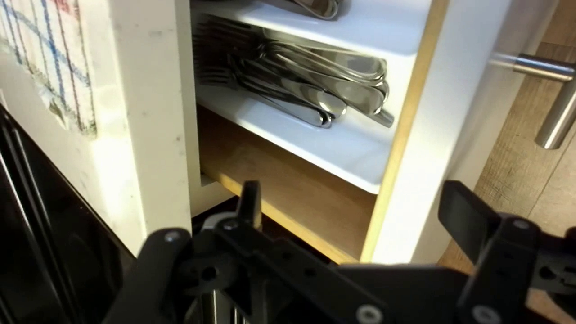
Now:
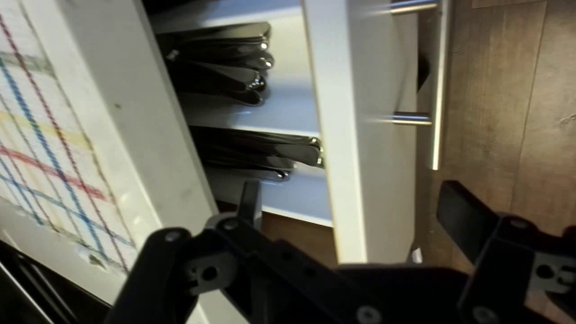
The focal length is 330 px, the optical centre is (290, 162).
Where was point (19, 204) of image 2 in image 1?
[5, 37]
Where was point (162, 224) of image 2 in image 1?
[116, 51]
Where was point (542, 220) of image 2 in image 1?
hidden
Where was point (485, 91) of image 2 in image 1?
[519, 132]
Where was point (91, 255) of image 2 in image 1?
[52, 101]
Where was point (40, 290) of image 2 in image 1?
[14, 160]
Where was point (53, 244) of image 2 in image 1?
[26, 90]
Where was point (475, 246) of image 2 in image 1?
on the gripper
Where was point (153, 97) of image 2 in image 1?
out of view
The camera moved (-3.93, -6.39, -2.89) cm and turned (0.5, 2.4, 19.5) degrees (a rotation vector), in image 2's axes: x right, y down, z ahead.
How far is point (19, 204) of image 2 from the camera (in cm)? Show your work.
In image 1: (5, 37)
Lens distortion: small
Corrected for the turn = (5, 37) rotated by (-0.5, -2.4, -19.5) degrees = (-46, 144)
Disparity in x = -46 - 19 = -65 px
Pixels from centre = -46 - 290 = -336 px
Depth = (focal length * move right - pixels from centre * move ahead) / disparity = (330 * (-3.93) - (-336) * (-2.89)) / (-65) = (-1296.9 - 971.04) / (-65) = -2267.94 / (-65) = 34.9 cm
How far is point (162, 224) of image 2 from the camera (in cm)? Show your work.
In image 1: (116, 51)
Lens distortion: small
Corrected for the turn = (116, 51) rotated by (-0.5, -2.4, -19.5) degrees = (71, 120)
Disparity in y = 120 - 224 = -104 px
Pixels from centre = 120 - 162 = -42 px
Depth = (focal length * move down - pixels from centre * move ahead) / disparity = (330 * (-6.39) - (-42) * (-2.89)) / (-104) = (-2108.7 - 121.38) / (-104) = -2230.08 / (-104) = 21.4 cm
